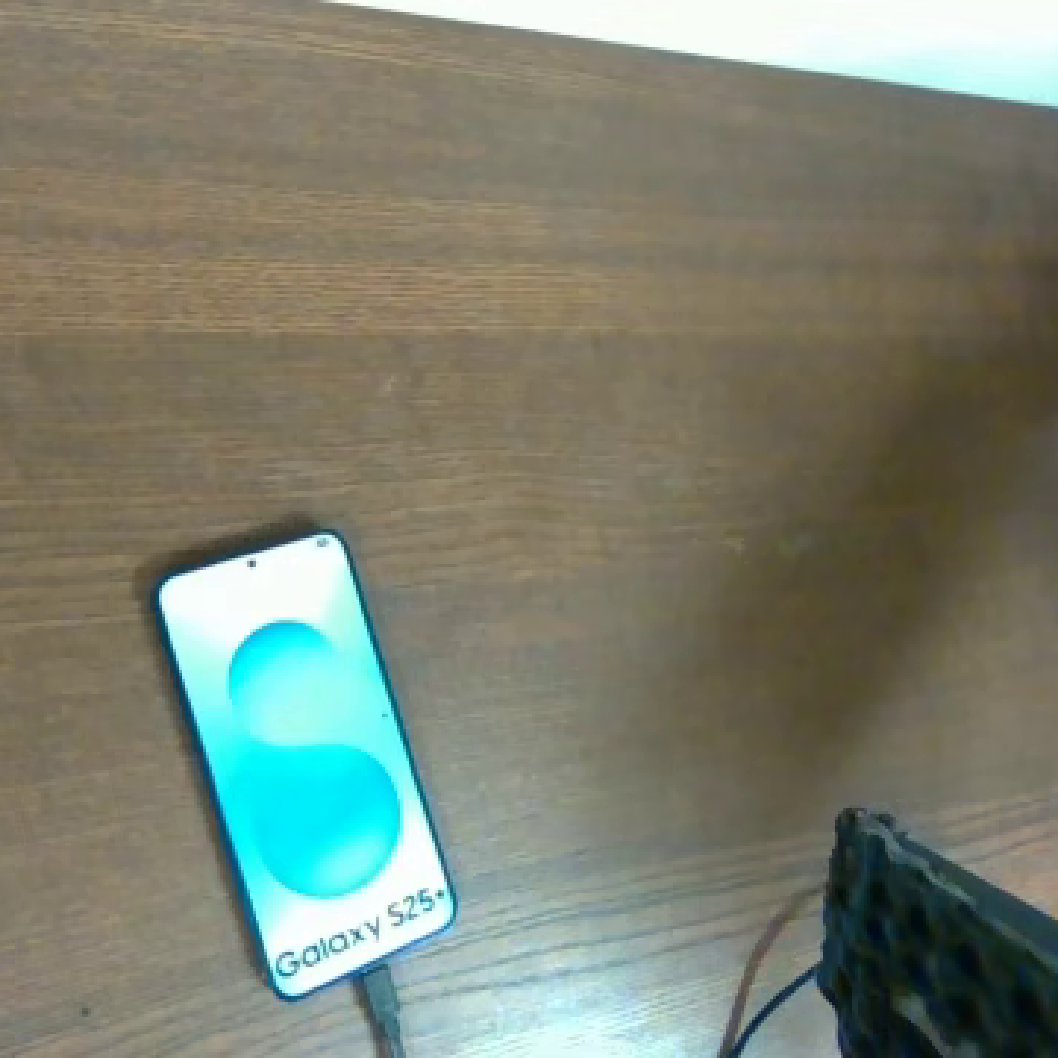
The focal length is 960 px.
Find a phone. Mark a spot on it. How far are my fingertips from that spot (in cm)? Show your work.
Where the fingertips would meet: pixel (383, 869), depth ~ 9.5 cm
Phone: pixel (289, 703), depth ~ 35.0 cm
Forward = object depth - fingertip depth = 35.0 - 9.5 = 25.5 cm
Right of the fingertips ~ -3.7 cm
Down from the fingertips ~ 2.9 cm
Distance = sqrt(forward**2 + right**2 + down**2) = sqrt(25.5**2 + (-3.7)**2 + 2.9**2) = 25.9 cm
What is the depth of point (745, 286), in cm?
47.4
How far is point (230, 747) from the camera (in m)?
0.341
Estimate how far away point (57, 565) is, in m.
0.336
